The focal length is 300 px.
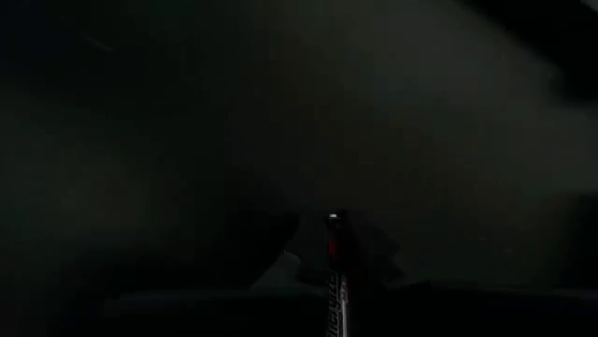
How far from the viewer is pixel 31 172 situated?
87 mm

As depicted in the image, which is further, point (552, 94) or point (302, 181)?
point (552, 94)

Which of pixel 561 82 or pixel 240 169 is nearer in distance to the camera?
pixel 240 169

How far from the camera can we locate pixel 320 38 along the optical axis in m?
0.109

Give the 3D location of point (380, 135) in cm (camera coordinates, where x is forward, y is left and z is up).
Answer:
(10.8, -2.8, 1.2)

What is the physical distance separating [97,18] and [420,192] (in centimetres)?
12.2

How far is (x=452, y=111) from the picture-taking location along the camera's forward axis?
115 mm

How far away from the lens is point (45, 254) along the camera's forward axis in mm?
85

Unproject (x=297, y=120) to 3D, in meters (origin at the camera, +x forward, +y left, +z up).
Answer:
(0.103, 0.001, 0.017)

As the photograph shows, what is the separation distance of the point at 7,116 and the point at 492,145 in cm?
16.1

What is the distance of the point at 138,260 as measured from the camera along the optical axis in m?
0.089

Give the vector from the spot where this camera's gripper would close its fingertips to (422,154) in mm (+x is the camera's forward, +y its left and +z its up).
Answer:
(1, -33, 24)

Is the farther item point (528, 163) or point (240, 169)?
point (528, 163)

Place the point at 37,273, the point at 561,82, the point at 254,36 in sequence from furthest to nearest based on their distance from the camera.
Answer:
1. the point at 561,82
2. the point at 254,36
3. the point at 37,273

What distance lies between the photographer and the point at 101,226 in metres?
0.088

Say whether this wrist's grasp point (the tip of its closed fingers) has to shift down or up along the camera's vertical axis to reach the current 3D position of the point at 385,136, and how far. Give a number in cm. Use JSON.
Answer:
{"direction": "up", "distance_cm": 3.1}

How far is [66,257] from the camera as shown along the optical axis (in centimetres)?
8.6

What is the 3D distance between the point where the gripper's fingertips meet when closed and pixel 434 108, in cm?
5.7

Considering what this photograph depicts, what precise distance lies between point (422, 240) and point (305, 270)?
0.059m

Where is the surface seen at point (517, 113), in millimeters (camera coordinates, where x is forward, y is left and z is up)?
(120, -85, 22)

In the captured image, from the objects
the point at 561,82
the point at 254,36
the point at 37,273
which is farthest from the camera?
the point at 561,82

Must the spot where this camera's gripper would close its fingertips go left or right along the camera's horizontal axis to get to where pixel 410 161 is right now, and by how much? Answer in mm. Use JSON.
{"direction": "right", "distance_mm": 28}

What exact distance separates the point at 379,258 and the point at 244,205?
0.046m

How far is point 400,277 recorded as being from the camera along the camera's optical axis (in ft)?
0.199

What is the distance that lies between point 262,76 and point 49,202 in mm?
74

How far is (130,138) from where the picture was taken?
93 mm

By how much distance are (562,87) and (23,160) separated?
196mm
